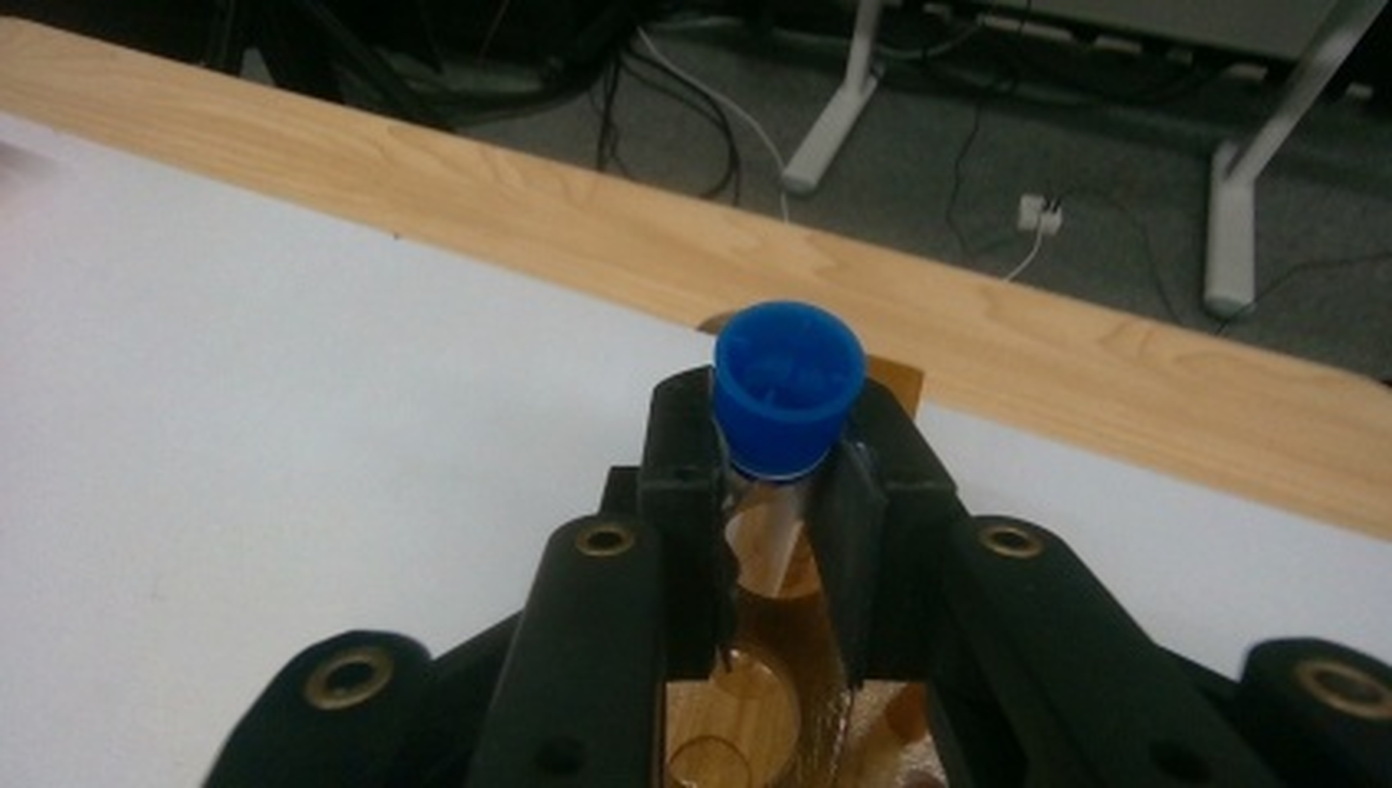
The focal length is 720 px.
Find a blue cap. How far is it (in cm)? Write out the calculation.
Location: (789, 356)
Opposite edges: (789, 303), (789, 477)
Size in the image = 477 - 303 = 174 px
Physical size: about 2.1 cm
Distance = focal length * physical size / size in the image = 720 * 2.1 / 174 = 8.7 cm
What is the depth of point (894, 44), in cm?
167.6
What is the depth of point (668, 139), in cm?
147.9
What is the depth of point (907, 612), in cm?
7.8
